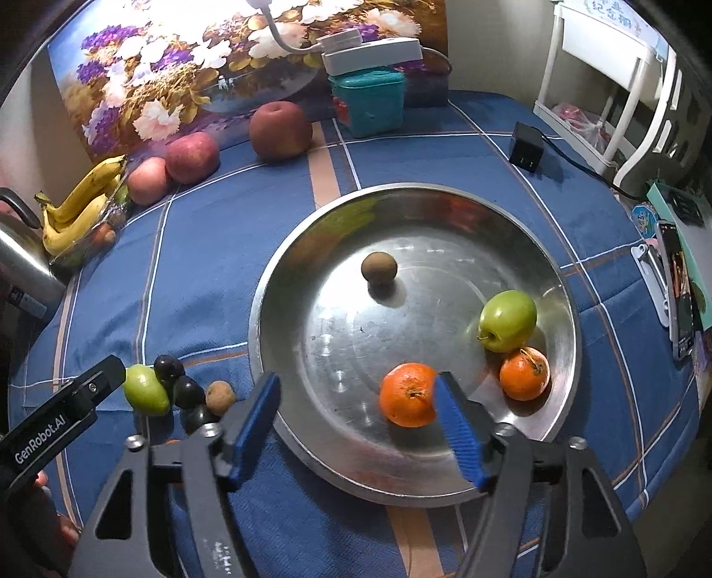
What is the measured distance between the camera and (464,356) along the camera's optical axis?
0.183 metres

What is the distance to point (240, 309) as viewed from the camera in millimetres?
211

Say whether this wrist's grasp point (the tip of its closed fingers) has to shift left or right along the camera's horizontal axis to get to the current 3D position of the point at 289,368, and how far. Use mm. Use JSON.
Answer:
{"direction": "left", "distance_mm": 45}

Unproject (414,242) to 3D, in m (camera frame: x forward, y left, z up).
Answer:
(0.224, -0.051, 0.053)

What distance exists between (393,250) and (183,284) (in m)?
0.201

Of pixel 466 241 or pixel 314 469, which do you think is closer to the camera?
pixel 314 469

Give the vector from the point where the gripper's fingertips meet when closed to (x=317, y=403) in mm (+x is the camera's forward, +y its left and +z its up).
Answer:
(45, 26, -30)

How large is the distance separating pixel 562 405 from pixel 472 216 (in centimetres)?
16.3

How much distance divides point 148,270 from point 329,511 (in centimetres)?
29.7

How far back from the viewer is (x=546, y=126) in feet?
1.052

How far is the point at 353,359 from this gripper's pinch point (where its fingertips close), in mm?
61

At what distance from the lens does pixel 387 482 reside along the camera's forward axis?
133 mm

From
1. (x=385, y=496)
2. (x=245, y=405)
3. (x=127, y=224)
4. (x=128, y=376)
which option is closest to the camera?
(x=245, y=405)

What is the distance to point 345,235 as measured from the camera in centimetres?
21.9

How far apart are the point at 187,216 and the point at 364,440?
303mm

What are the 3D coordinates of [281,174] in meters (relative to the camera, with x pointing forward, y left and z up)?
(0.277, 0.084, 0.149)

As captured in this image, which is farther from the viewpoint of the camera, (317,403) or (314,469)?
(317,403)

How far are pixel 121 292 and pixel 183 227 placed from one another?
0.365ft

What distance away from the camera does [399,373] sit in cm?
15.5

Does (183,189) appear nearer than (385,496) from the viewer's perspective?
No

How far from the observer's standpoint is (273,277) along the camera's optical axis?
0.607 feet

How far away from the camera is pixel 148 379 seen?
0.165 metres

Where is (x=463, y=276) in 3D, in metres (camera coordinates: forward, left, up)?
(0.209, -0.089, 0.024)

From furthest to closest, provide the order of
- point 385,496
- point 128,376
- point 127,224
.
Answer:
point 127,224 → point 128,376 → point 385,496

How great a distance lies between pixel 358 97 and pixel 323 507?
0.389 m

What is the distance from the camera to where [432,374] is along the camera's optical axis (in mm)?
152

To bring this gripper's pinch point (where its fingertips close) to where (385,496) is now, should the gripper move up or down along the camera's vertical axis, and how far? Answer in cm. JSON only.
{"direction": "down", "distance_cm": 6.7}
